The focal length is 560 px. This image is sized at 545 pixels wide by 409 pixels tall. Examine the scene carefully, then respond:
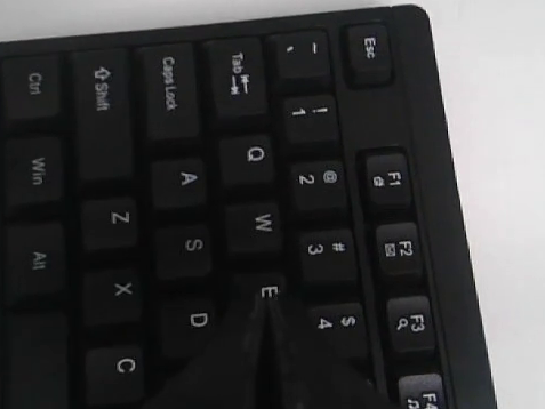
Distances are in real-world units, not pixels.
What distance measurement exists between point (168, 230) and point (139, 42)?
0.056 metres

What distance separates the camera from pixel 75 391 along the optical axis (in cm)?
13.8

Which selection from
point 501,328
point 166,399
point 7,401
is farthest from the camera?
point 501,328

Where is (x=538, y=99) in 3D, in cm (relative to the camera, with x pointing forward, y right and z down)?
(17.7, 8.2, -3.2)

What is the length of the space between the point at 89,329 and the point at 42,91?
66 mm

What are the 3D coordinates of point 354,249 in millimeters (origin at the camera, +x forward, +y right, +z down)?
(149, 22, 12)

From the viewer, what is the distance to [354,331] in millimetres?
142

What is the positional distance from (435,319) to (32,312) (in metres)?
0.103

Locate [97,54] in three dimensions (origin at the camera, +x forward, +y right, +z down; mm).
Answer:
(156, -49, -42)

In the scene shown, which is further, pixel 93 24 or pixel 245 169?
pixel 93 24

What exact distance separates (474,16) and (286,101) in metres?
0.073

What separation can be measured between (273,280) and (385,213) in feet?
0.114

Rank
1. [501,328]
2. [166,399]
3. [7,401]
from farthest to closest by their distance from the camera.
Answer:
1. [501,328]
2. [7,401]
3. [166,399]

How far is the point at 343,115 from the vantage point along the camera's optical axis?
0.158 m

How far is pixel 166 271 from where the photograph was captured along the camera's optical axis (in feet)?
0.473

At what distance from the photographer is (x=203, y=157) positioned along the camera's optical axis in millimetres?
152

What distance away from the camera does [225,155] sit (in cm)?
15.1

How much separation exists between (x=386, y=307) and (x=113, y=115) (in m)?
0.088

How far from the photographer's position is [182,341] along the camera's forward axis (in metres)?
0.141

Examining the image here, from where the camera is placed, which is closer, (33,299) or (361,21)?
(33,299)

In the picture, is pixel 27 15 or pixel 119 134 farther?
pixel 27 15

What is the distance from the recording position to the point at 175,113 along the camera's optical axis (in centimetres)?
15.3

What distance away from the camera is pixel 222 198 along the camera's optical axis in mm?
150
